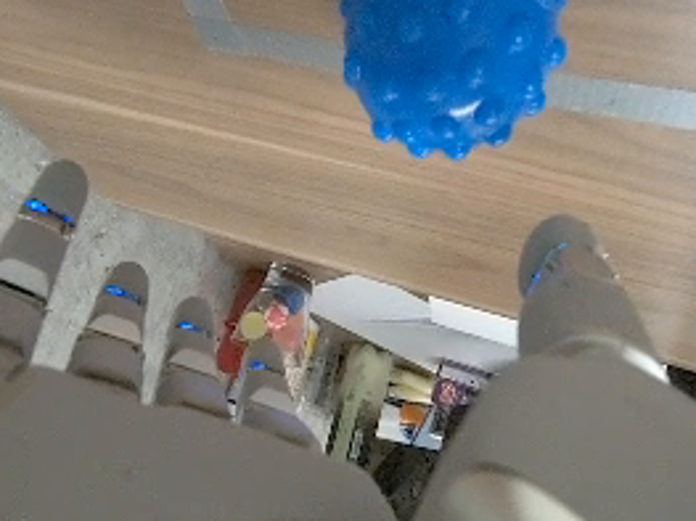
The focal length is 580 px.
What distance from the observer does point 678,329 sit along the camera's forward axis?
357 millimetres

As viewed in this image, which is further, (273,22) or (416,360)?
(416,360)

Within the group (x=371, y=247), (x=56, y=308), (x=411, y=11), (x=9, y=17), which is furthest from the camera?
(x=56, y=308)

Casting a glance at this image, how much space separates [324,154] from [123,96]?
0.124 meters

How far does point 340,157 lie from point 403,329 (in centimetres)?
49.8

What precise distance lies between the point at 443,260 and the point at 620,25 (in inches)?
8.52

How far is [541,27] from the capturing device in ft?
0.483

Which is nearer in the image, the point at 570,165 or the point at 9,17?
the point at 570,165

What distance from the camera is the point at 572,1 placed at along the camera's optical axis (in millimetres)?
182

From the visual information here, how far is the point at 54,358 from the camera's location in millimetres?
531

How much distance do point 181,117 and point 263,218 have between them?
0.367 ft

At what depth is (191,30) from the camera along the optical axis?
25.6cm

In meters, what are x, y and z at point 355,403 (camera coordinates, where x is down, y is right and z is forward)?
(0.211, 0.010, 0.929)

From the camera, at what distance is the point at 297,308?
28.39 inches

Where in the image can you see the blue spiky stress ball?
(453, 25)

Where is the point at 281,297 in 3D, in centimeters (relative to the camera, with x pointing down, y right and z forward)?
(4.2, -8.2, 70.7)

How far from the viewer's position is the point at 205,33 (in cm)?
25.4

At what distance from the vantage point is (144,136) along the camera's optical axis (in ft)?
1.232
